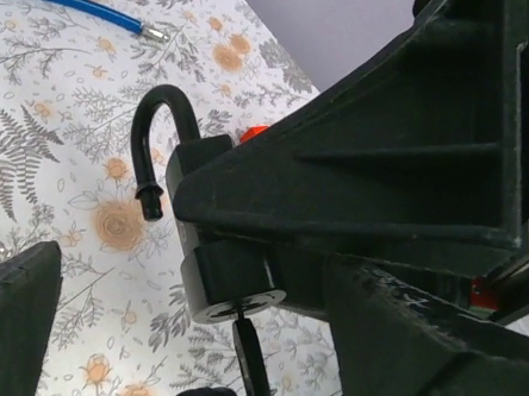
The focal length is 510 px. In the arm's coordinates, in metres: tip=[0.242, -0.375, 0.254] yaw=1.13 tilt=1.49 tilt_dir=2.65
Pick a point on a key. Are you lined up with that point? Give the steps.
Key: at (249, 358)
Spot straight below the gripper: (187, 255)
Error right in the picture ~ 0.026 m
Error up in the picture ~ -0.024 m
Picture right, in the arm's axes = (cos(yaw), sin(yaw)) = (cos(1.13), sin(1.13)) = (0.427, 0.904)
Picture up, in the arm's axes = (-sin(yaw), cos(yaw)) = (-0.904, 0.427)
Move = error right * picture right + error up * picture up = 0.026 * (0.427, 0.904) + (-0.024) * (-0.904, 0.427) = (0.033, 0.013) m
New position = tip + move = (0.242, -0.375) + (0.033, 0.013) = (0.275, -0.362) m
Length of the move = sqrt(0.033**2 + 0.013**2) = 0.035 m
Lined up (within 0.02 m)? 0.035 >= 0.02, so no
